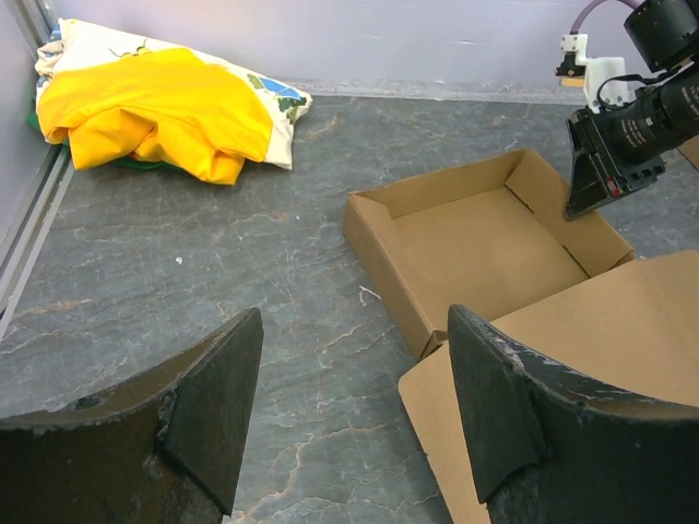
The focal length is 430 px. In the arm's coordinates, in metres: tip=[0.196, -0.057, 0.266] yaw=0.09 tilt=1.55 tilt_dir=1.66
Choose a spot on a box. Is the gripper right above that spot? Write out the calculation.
Box: pixel (476, 235)
Spot straight below the gripper: (317, 476)
Gap right in the image ≈ 0.183 m
Gap up in the image ≈ 0.275 m
Image right, in the arm's axes = (cos(yaw), sin(yaw)) = (cos(0.09), sin(0.09)) = (0.996, 0.090)
Image up, in the arm's axes = (-sin(yaw), cos(yaw)) = (-0.090, 0.996)
Move = gap right * image right + gap up * image up = 0.183 * (0.996, 0.090) + 0.275 * (-0.090, 0.996) = (0.158, 0.290) m
New position = tip + move = (0.196, -0.057) + (0.158, 0.290) = (0.354, 0.233) m
Distance to move = sqrt(0.158^2 + 0.290^2) = 0.330 m
Lined up (within 0.02 m)? 0.330 >= 0.02, so no
